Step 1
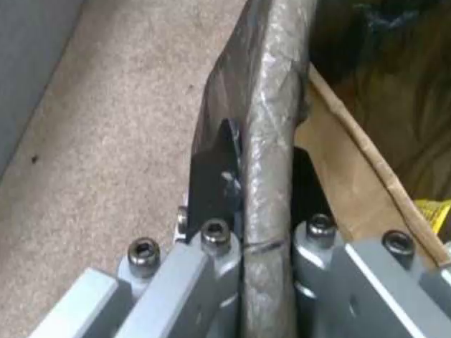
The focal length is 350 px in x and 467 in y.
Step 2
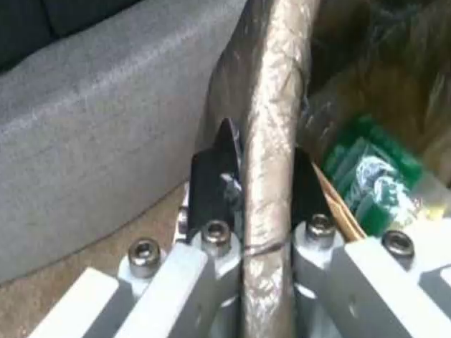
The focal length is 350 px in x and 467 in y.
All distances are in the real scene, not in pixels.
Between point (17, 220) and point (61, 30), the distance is 0.153 m.
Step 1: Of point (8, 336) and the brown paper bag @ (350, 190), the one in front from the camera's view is the brown paper bag @ (350, 190).
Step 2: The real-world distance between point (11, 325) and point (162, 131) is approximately 0.218 m.
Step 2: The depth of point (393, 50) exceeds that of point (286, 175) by 0.125 m.
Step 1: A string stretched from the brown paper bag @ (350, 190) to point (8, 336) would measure 0.374 m.
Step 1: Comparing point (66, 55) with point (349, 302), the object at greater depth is point (66, 55).
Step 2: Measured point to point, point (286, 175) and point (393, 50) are 0.163 m apart.
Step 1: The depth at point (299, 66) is 0.099 m.
